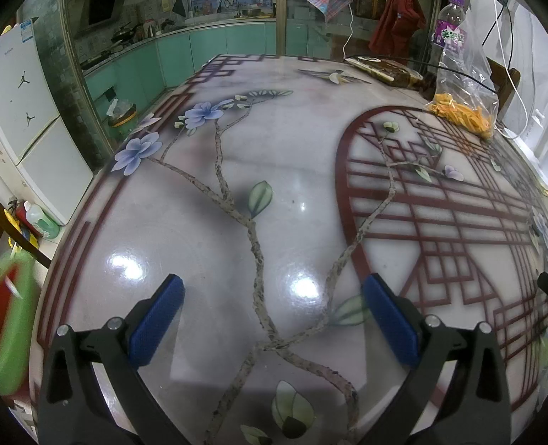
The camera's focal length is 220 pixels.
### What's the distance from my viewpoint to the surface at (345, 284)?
11.6 cm

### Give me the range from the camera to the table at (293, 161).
17.3 cm

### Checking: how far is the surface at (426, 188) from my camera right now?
16.0 cm

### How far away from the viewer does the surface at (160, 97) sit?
199.0 cm

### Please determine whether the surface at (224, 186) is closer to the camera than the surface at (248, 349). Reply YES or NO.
NO

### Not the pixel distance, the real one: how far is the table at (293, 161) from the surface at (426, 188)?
12.4 cm

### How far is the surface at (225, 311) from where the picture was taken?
10.8 cm

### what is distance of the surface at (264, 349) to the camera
9.7 cm

